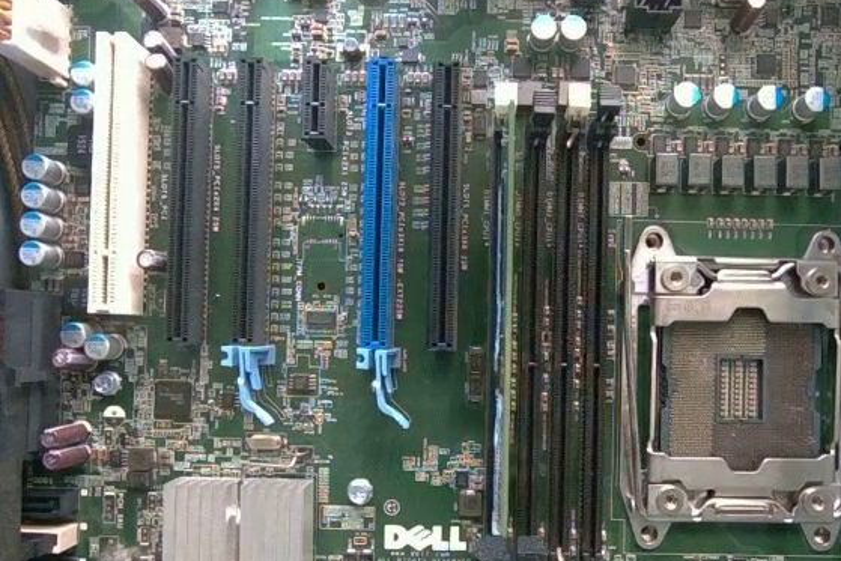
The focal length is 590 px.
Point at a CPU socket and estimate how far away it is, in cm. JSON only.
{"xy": [743, 399], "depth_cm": 18.9}
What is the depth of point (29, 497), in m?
0.18
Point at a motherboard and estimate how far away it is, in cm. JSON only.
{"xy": [418, 266], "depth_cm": 19.2}
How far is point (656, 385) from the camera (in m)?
0.19
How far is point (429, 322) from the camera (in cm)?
18.7
